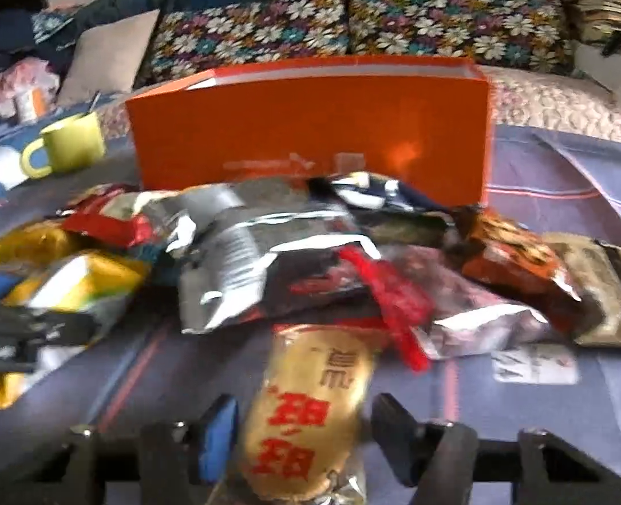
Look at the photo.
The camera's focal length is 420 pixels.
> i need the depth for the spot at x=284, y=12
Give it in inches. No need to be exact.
53 inches
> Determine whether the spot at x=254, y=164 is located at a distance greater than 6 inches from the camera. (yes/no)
yes
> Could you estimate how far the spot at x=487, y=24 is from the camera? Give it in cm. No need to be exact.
117 centimeters
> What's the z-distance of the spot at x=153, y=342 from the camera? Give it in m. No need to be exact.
0.21 meters
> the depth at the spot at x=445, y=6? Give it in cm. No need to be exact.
123 centimeters
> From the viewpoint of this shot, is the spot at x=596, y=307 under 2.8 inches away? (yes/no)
no
